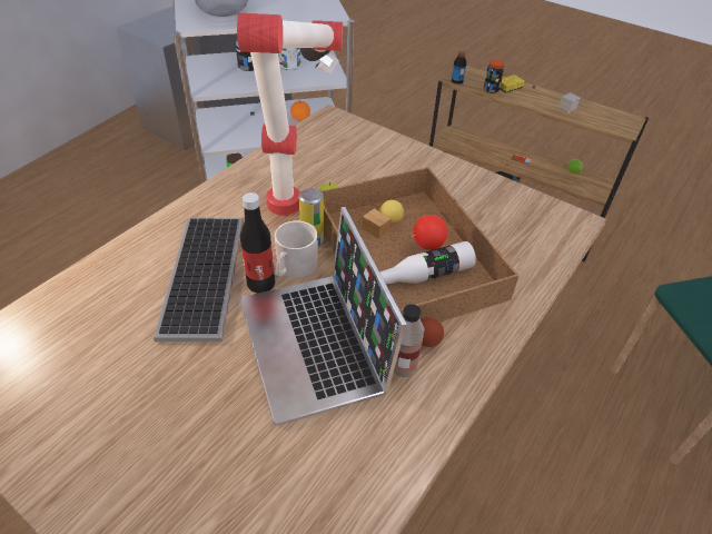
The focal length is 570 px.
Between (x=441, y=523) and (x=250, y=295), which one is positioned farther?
(x=441, y=523)

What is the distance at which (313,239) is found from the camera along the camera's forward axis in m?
1.259

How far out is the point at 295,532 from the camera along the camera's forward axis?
2.850 feet

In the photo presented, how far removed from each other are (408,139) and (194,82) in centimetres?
81.5

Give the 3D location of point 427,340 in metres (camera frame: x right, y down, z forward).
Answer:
(0.136, 0.140, 1.088)

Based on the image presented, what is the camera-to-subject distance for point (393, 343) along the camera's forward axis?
0.954 metres

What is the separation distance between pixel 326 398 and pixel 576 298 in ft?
5.906

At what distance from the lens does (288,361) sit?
1.075 m

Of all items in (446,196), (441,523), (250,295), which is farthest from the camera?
(441,523)

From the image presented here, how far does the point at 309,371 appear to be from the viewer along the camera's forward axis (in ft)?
3.476

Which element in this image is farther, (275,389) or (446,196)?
(446,196)

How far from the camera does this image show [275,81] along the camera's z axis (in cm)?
109.0

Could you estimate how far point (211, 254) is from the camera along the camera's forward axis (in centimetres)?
126.3

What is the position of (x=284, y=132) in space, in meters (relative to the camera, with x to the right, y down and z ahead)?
(-0.154, -0.288, 1.233)

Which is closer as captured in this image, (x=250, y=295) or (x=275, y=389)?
(x=275, y=389)

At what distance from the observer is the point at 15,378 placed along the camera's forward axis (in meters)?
1.043

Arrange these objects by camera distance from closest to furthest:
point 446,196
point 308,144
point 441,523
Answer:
point 446,196, point 308,144, point 441,523

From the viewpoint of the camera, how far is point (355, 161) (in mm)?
1558

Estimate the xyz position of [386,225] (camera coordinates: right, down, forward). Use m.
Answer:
(0.071, -0.097, 1.330)

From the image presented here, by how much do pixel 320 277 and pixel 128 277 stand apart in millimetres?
412

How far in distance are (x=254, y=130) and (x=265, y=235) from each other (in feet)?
3.776

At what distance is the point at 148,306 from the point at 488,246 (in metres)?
0.725

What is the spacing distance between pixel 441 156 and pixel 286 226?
0.562m
